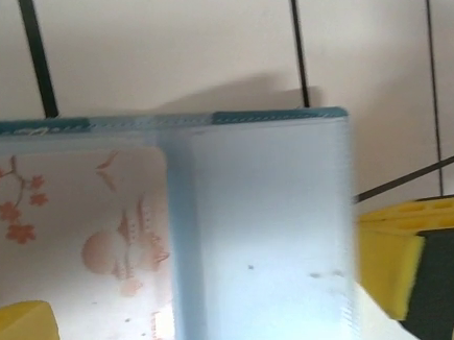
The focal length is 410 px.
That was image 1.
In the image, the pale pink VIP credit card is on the left.
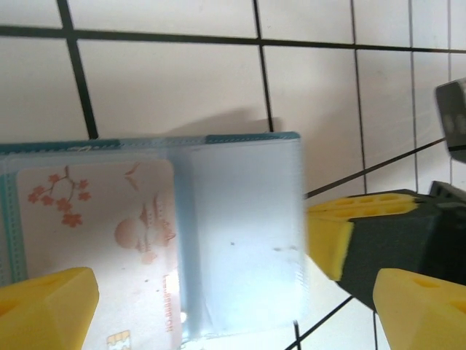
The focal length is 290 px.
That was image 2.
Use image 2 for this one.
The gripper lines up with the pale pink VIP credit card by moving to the left.
